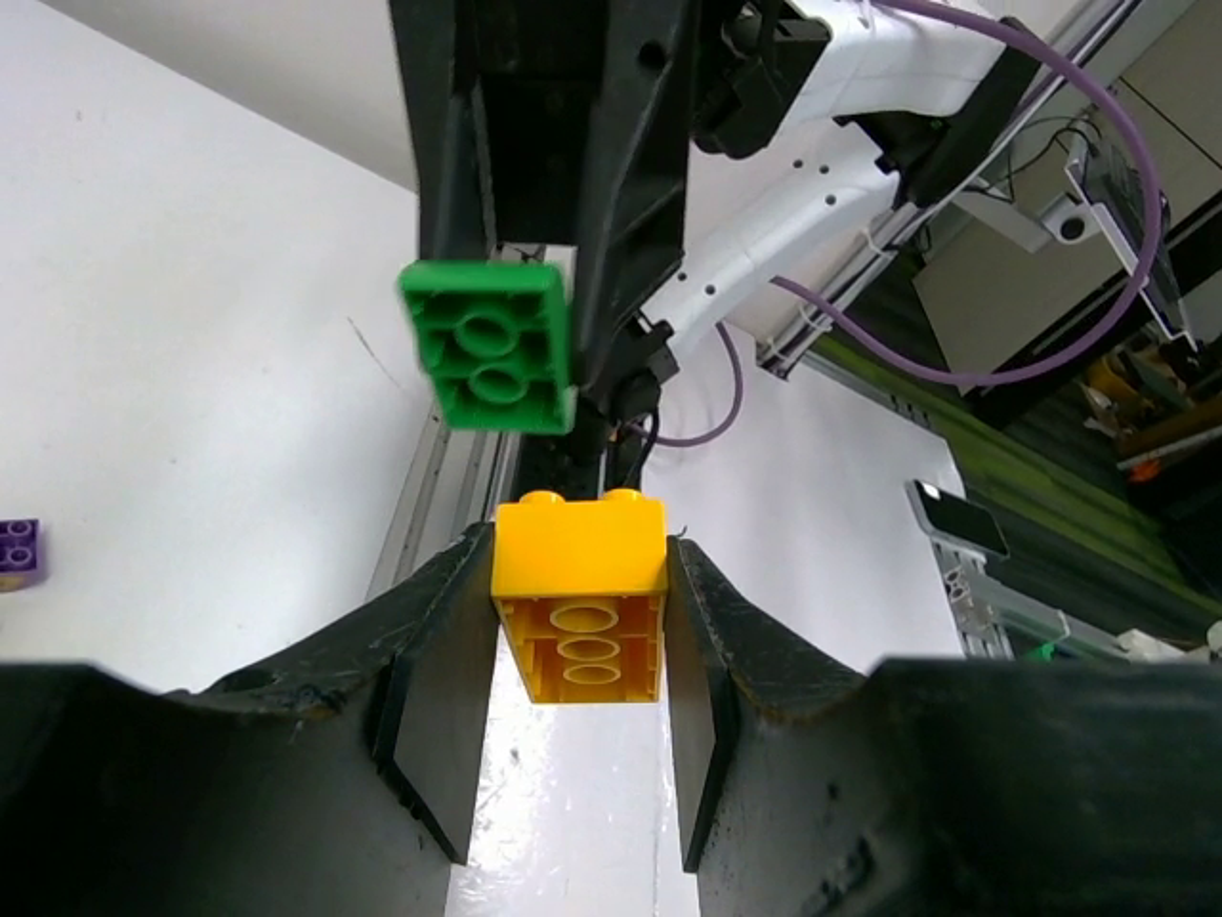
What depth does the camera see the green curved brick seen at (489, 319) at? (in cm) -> Roughly 16.7 cm from the viewpoint.
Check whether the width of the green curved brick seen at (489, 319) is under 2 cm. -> Nope.
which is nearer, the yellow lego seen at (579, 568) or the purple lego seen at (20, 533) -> The yellow lego is nearer the lens.
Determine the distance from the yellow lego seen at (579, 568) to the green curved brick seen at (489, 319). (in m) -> Looks like 0.064 m.
